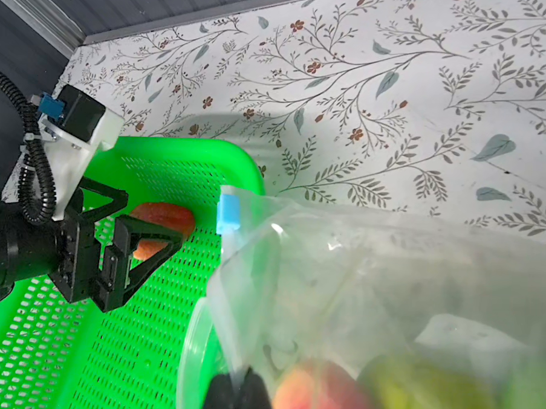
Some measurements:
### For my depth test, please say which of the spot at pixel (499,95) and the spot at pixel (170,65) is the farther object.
spot at pixel (170,65)

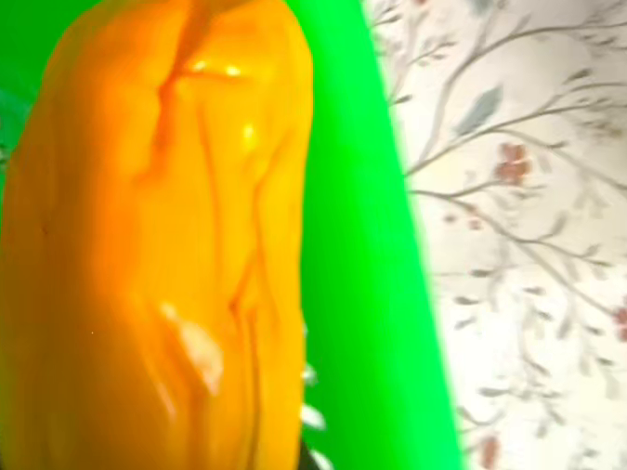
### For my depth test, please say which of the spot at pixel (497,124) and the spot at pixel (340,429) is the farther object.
spot at pixel (497,124)

